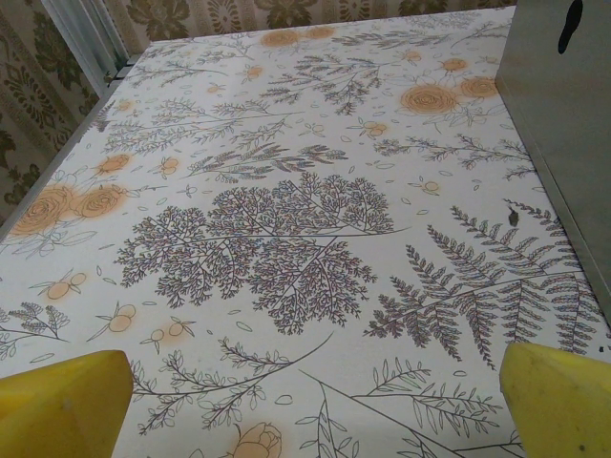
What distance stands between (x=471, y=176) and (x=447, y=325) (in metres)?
0.099

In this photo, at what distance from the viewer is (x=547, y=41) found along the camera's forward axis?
200mm

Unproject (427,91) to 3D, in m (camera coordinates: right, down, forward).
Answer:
(0.090, -0.106, 0.282)

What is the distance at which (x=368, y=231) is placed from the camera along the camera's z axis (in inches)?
7.92

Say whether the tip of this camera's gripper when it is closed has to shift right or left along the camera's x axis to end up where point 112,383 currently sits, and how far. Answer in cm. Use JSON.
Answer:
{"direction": "left", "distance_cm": 4.8}

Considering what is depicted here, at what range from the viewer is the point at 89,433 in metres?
0.079

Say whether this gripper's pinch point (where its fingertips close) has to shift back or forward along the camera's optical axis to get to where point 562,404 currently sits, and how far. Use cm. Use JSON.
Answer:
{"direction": "back", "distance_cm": 2.2}

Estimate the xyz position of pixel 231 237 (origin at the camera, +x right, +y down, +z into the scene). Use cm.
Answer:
(-4.4, 0.4, 21.1)

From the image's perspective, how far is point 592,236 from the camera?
16.2 cm

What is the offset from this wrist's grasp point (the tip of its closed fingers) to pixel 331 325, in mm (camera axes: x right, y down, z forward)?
(9, 9, 75)

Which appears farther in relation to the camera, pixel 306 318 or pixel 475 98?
pixel 475 98

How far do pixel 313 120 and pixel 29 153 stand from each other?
10.76 inches

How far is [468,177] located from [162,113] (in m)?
0.242

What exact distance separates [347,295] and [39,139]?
349mm

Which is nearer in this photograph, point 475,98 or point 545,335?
point 545,335

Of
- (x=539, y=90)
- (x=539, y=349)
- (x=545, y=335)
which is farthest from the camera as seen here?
(x=539, y=90)

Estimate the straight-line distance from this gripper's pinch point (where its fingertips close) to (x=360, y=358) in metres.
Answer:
0.070

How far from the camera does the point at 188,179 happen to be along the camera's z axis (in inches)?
9.73

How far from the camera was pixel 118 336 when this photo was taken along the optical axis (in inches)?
7.01

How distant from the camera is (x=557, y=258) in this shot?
177 mm

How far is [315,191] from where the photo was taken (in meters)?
0.226

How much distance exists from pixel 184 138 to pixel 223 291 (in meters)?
0.144

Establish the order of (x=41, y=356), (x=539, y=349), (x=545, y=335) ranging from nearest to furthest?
(x=539, y=349) < (x=545, y=335) < (x=41, y=356)

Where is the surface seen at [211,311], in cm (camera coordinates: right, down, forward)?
(-4.7, 4.0, 18.1)

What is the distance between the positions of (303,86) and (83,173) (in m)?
0.181

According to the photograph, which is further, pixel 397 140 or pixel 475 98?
pixel 475 98

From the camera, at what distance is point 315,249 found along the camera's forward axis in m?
0.198
